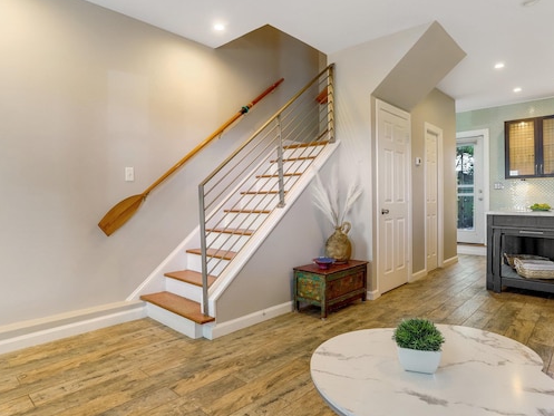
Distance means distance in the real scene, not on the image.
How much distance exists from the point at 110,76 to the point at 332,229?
2637 mm

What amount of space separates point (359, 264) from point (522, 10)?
275cm

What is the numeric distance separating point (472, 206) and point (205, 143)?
570cm

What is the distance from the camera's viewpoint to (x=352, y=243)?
155 inches

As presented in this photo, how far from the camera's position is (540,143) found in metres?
5.95

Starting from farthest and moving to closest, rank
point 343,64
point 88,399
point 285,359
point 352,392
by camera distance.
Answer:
point 343,64 → point 285,359 → point 88,399 → point 352,392

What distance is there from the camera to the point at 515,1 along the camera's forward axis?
3.03 m

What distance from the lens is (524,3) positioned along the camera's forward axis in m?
3.07

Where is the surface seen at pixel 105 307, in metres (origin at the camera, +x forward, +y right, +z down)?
(2.97, -1.47, 0.84)

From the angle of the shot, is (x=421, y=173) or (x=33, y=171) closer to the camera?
(x=33, y=171)

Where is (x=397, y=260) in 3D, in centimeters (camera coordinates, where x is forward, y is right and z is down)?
(425, 143, 62)

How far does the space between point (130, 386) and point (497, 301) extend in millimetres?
3566

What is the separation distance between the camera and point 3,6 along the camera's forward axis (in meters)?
2.44

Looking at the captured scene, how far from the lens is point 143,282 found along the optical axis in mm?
3257

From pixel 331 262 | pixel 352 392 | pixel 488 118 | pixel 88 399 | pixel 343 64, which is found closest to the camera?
pixel 352 392

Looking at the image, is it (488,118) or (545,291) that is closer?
(545,291)

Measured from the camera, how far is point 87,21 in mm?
2870

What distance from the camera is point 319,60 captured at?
5188 mm

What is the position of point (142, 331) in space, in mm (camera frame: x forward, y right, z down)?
(2840, -1098, 1001)

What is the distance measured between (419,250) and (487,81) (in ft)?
8.63

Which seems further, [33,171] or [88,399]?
[33,171]

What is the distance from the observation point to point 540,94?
5.76 m

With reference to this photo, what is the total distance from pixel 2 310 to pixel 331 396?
2.53 metres
